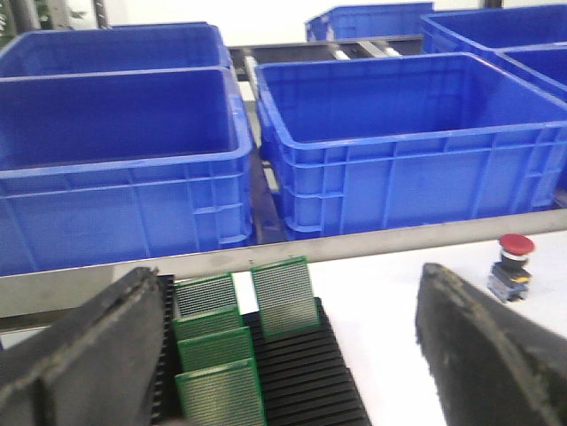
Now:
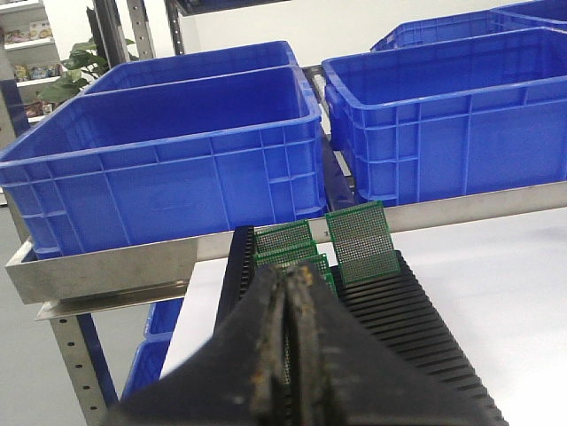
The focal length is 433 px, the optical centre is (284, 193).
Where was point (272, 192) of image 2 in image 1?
[196, 221]
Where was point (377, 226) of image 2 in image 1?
[300, 281]
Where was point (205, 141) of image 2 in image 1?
[124, 171]
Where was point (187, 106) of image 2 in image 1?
[105, 101]
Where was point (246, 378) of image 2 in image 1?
on the gripper
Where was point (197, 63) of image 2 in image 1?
[118, 39]
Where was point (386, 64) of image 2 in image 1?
[320, 76]
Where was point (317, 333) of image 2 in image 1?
on the gripper
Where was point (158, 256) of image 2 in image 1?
[68, 282]
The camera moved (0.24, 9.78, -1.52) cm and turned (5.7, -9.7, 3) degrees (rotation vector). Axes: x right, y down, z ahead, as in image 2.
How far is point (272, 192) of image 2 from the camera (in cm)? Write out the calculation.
In image 1: (196, 221)
Lens distortion: small
Without the rotation = (196, 221) rotated by (-5.7, 9.7, -3) degrees = (273, 266)
Disparity in y = 266 - 192 = 74 px
Pixels from centre = 266 - 193 = 73 px
Depth = (focal length × move down - pixels from centre × move ahead) / disparity = (433 × 9.78 - 73 × (-1.52)) / 74 = (4234.74 - (-110.96)) / 74 = 4345.7 / 74 = 58.7 cm
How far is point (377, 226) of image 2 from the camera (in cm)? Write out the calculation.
In image 1: (300, 281)
Lens distortion: small
Without the rotation = (300, 281) rotated by (-5.7, 9.7, -3) degrees = (382, 327)
Disparity in y = 327 - 226 = 101 px
Pixels from centre = 327 - 193 = 134 px
Depth = (focal length × move down - pixels from centre × move ahead) / disparity = (433 × 9.78 - 134 × (-1.52)) / 101 = (4234.74 - (-203.68)) / 101 = 4438.42 / 101 = 43.9 cm
